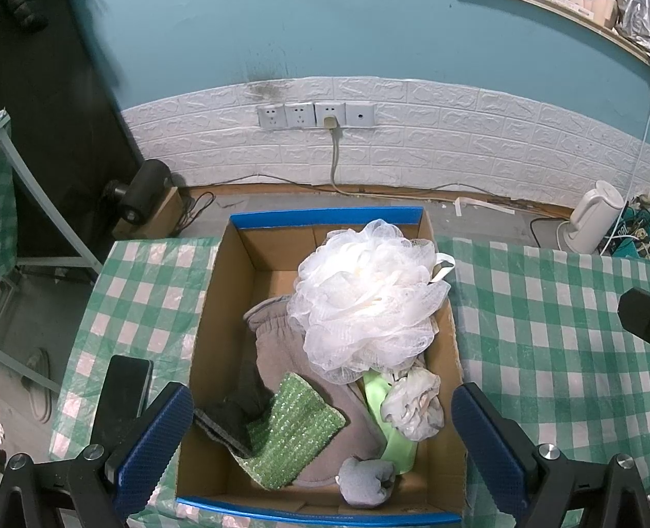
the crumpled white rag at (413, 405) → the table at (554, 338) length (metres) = 0.250
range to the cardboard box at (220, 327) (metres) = 0.315
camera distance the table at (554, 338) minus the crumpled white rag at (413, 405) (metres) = 0.077
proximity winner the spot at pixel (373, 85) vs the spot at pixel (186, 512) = spot at pixel (186, 512)
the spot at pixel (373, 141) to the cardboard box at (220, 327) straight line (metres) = 0.771
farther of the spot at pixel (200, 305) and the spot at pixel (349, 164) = spot at pixel (349, 164)
